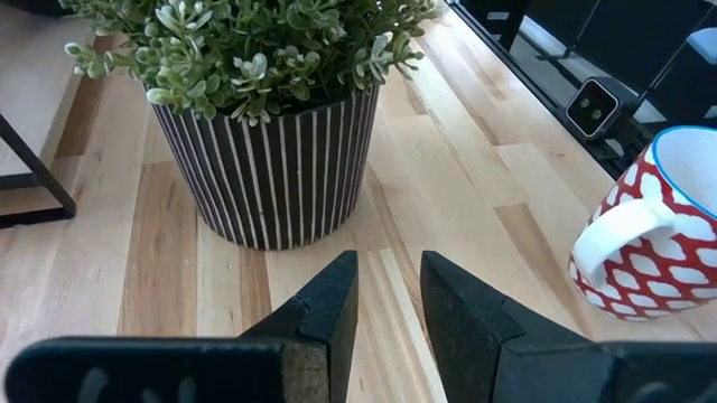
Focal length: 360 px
The planar move that aligns the end effector with the plant is 5.2 cm to the left and 6.0 cm up.
The side offset from the fingertips to the red-and-white patterned mug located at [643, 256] works out to 14.3 cm to the right.
The gripper's remaining advance to be level with the plant is 5.3 cm.
The fingertips would draw even with the red-and-white patterned mug after a forward move of 7.7 cm.
